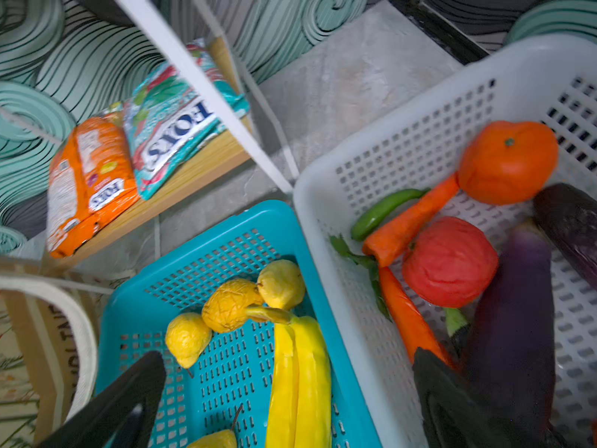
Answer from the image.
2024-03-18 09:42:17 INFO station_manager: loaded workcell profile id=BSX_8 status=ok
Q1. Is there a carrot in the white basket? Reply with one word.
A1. Yes

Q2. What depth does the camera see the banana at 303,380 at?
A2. Approx. 253 millimetres.

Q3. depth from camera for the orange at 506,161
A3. Approx. 227 millimetres.

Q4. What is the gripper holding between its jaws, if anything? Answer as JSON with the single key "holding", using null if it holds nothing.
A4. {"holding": null}

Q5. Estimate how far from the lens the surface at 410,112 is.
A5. Approx. 243 millimetres.

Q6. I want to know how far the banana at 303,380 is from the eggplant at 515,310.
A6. Approx. 186 millimetres.

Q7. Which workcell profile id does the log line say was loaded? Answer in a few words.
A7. BSX_8

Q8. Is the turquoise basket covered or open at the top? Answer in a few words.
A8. Open at the top

